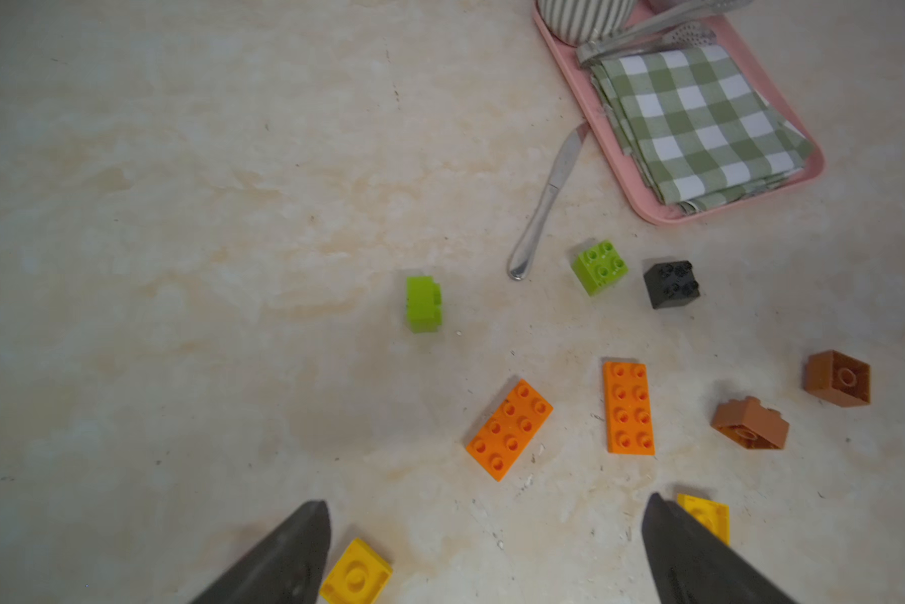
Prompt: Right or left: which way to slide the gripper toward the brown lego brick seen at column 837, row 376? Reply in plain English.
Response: To grasp the brown lego brick seen at column 837, row 376, the jaws have to slide right.

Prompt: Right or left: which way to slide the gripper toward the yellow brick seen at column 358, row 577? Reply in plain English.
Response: To grasp the yellow brick seen at column 358, row 577, the jaws have to slide left.

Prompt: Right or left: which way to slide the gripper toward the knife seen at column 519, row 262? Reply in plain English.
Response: To grasp the knife seen at column 519, row 262, the jaws have to slide right.

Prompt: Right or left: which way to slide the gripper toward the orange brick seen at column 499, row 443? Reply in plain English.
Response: To grasp the orange brick seen at column 499, row 443, the jaws have to slide right.

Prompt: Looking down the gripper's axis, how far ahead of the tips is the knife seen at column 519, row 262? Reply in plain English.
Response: The fingertips would come level with the knife seen at column 519, row 262 after a forward move of 21.5 cm.

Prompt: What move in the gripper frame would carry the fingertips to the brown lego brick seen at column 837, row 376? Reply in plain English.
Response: In the tool frame, the offset from the fingertips to the brown lego brick seen at column 837, row 376 is 27.3 cm to the right, 6.3 cm down and 14.9 cm forward.

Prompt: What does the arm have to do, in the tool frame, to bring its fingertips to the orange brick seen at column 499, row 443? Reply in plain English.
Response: The TCP reaches the orange brick seen at column 499, row 443 after a tool-frame translation of 1.4 cm to the right, 9.0 cm down and 11.1 cm forward.

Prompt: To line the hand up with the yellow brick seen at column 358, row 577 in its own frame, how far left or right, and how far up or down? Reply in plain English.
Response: The sideways and vertical offset from the gripper's axis to the yellow brick seen at column 358, row 577 is 7.3 cm to the left and 13.4 cm down.

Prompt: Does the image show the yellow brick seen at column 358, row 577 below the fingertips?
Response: Yes.

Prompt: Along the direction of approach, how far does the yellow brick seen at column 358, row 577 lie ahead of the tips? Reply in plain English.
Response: Projected onto the approach axis, the distance from the fingertips to the yellow brick seen at column 358, row 577 comes to 5.4 cm.

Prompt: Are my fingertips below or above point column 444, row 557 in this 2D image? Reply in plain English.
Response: The fingertips appear above point column 444, row 557 in the 2D image.

